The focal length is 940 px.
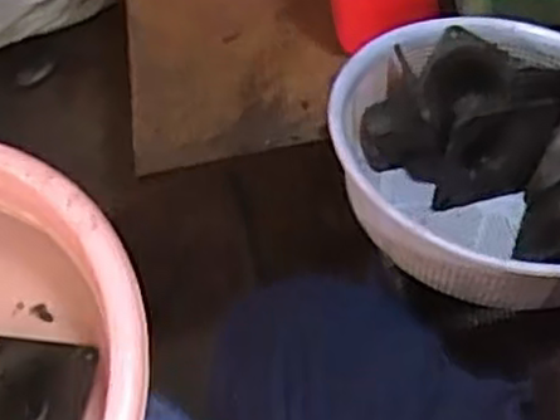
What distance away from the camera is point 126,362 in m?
0.657

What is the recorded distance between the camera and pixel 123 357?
2.163 ft

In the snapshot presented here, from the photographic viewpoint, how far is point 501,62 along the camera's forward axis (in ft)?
2.447

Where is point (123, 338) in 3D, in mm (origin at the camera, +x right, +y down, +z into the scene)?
(-105, 87, 665)

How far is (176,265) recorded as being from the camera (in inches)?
56.54

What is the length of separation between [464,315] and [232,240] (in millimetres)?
767

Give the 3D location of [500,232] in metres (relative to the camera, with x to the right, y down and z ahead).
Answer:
(0.172, 0.017, 0.725)

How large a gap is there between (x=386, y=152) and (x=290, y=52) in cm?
24.9

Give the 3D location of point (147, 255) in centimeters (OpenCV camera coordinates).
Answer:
(-19.4, 6.6, 143.1)

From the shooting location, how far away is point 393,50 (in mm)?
730

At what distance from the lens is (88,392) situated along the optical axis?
0.741 m

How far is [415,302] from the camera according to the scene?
69.4cm

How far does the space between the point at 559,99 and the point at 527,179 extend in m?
0.073

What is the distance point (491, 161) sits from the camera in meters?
0.733

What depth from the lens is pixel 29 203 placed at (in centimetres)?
74.2
